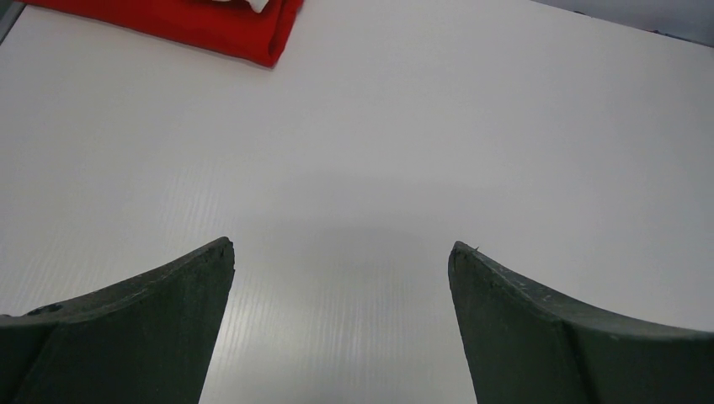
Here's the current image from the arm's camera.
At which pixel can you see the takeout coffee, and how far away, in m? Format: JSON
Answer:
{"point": null, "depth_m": null}
